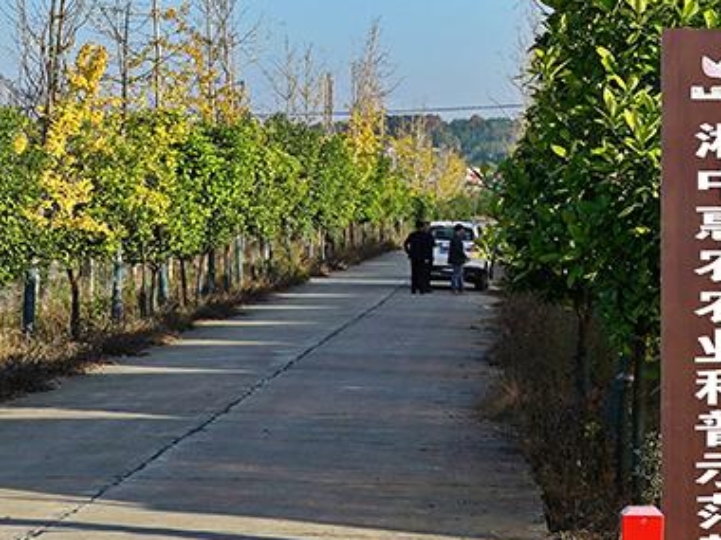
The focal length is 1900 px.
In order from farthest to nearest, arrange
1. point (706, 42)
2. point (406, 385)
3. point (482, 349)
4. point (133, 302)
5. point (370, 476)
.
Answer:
1. point (133, 302)
2. point (482, 349)
3. point (406, 385)
4. point (370, 476)
5. point (706, 42)

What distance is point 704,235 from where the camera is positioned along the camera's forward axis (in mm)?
6918

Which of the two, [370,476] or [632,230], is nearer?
[632,230]

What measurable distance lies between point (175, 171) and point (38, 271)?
576cm

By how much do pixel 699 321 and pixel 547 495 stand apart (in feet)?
27.0

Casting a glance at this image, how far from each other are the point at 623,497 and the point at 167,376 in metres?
12.4

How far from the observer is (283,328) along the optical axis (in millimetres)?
35320

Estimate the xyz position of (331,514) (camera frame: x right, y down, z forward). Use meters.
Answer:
(-0.22, 1.80, 13.96)

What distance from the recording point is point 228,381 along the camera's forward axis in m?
24.7

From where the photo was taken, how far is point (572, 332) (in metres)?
26.4

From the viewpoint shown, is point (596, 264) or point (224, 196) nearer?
point (596, 264)

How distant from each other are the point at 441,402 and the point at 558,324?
5.59m

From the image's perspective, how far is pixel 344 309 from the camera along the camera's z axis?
136 ft

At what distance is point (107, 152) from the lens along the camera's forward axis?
3043 centimetres

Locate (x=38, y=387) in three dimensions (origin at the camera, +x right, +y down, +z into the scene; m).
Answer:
(-4.10, 1.50, 24.22)

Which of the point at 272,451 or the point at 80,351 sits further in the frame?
the point at 80,351

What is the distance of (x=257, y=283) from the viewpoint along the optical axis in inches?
1909

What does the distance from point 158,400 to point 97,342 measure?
21.6ft

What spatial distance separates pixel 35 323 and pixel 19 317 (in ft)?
12.4

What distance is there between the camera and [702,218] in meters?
6.93

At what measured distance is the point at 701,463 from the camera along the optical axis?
22.7 feet

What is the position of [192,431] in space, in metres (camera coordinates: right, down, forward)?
(-1.70, 1.64, 19.26)

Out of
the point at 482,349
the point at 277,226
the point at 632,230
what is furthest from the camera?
the point at 277,226
